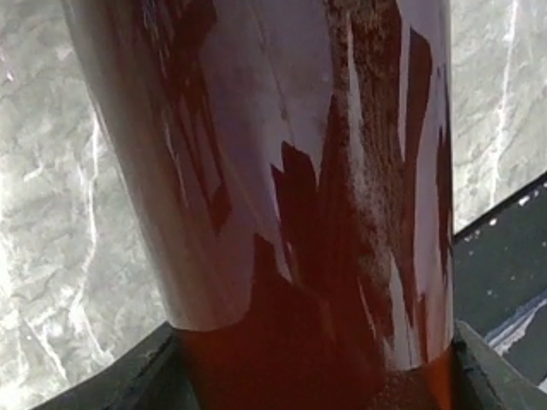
How far does the camera sit from point (242, 143)?
0.097 m
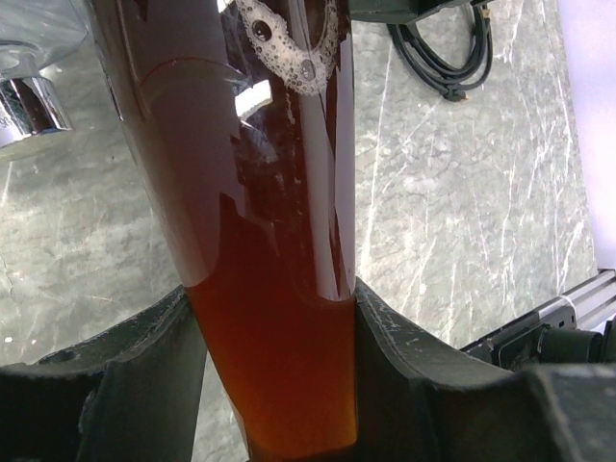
How far does the camera sit from point (25, 298)?
0.210 m
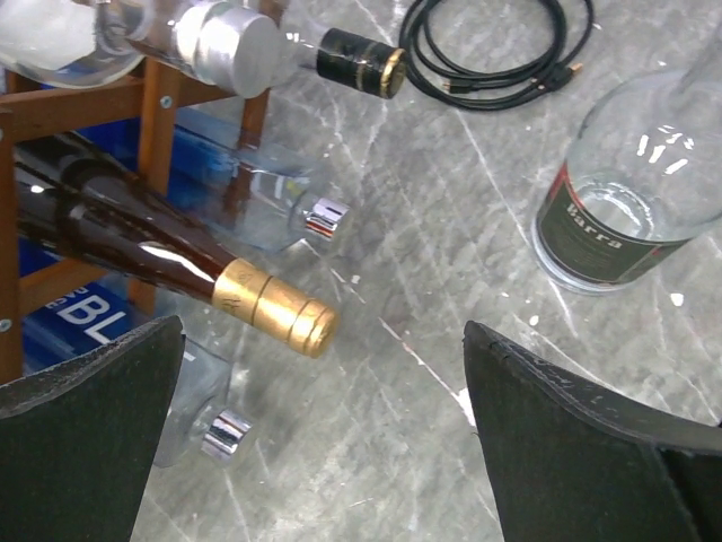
How far does the camera sit from point (440, 112)?
0.446 m
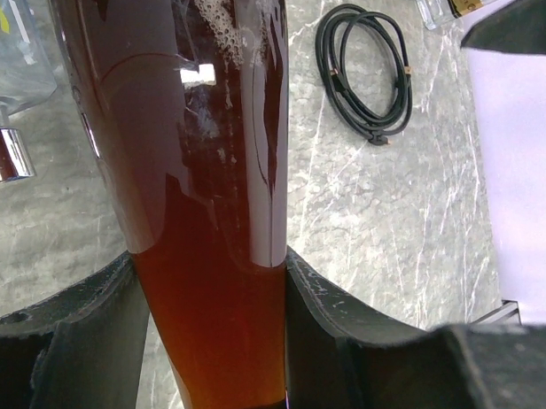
How far does the camera sit from point (81, 210)?
0.235 m
